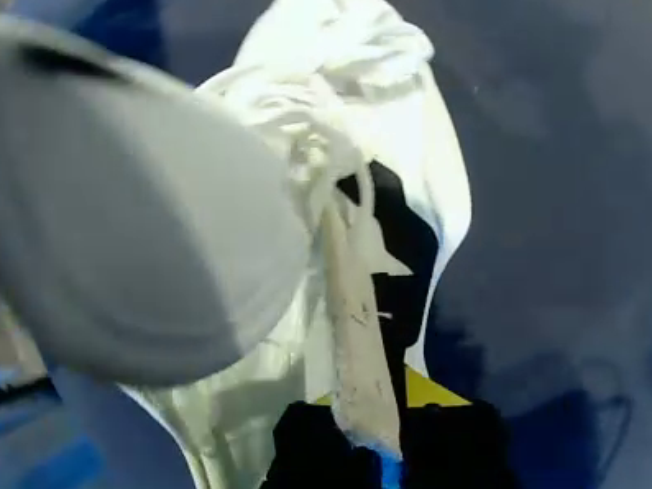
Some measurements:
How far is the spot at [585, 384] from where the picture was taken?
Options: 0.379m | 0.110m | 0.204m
0.204m
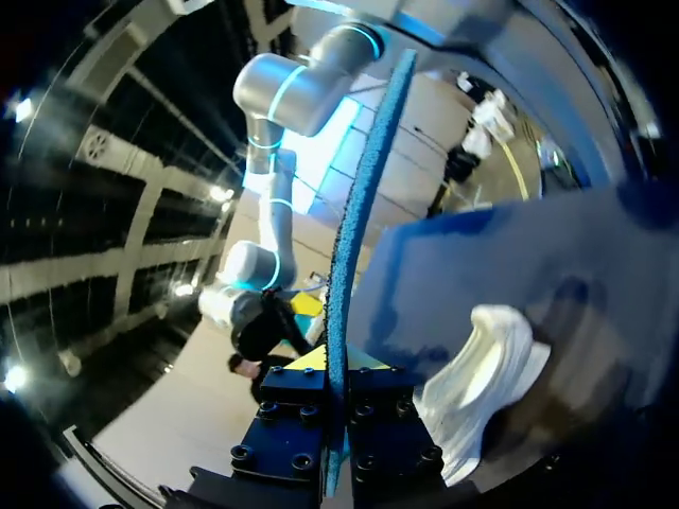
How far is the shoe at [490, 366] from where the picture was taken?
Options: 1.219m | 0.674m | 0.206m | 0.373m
0.206m
